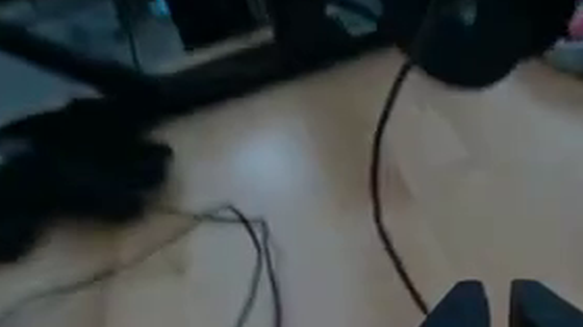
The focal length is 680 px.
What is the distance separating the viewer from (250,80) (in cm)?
60.4

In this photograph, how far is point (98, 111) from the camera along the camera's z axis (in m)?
0.591

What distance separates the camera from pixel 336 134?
0.474m

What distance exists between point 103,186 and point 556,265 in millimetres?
309

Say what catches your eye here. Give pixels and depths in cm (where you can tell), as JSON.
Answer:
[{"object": "wire", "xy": [377, 211]}, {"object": "puck", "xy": [479, 5], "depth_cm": 24.4}]

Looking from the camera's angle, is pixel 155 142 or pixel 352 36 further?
pixel 352 36

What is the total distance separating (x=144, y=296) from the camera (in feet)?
1.238

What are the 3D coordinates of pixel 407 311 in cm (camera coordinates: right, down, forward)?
(5.1, 6.5, 29.2)

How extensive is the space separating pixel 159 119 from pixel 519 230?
370 mm

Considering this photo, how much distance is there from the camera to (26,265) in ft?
1.497

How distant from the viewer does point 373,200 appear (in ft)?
1.254

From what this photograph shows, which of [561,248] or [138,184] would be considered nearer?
[561,248]

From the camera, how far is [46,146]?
54.5 cm

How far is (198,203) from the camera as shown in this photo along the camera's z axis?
0.452 meters

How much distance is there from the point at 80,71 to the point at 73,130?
48 mm

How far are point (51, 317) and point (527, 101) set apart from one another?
0.306 metres

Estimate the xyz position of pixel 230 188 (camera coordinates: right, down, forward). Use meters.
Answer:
(-0.037, 0.017, 0.456)

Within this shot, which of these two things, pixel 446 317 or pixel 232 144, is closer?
pixel 446 317
